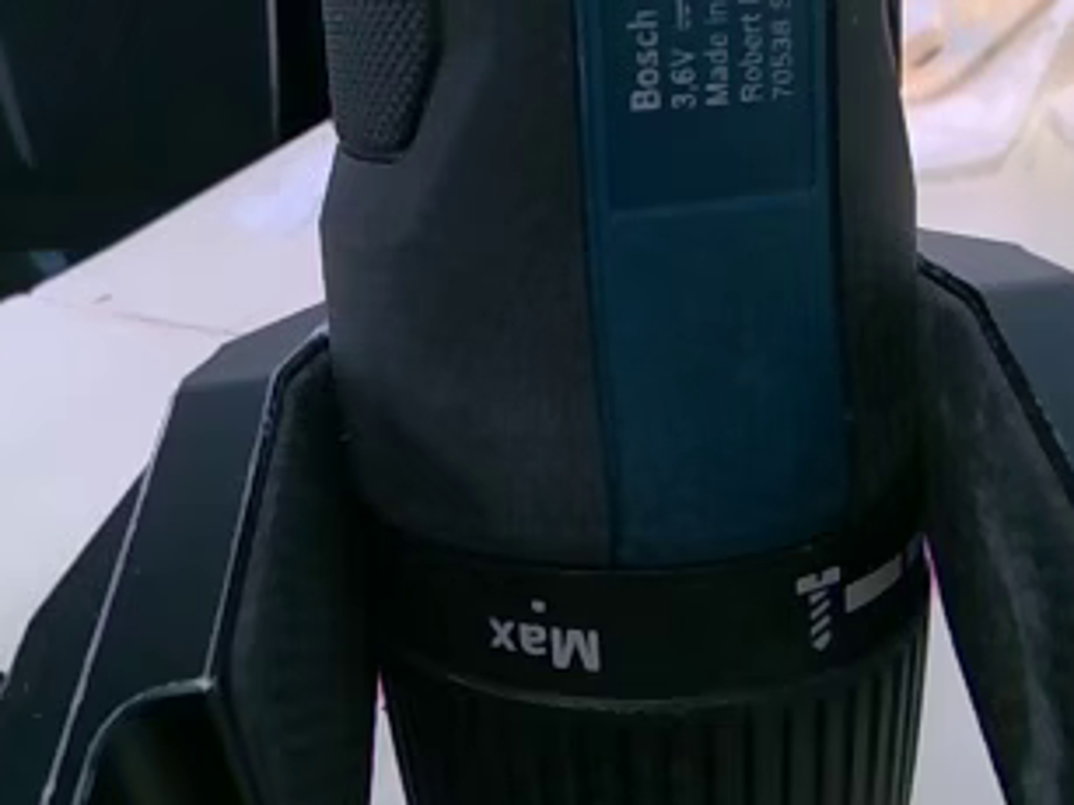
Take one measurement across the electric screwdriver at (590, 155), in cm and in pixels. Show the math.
Physical size ≈ 3.1 cm
Edges: (336, 165), (903, 143)
Size in pixels = sqrt((903 - 336)^2 + (165 - 143)^2) = 567 px
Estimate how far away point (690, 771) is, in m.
0.08
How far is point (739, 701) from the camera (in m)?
0.08
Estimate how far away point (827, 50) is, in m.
0.07
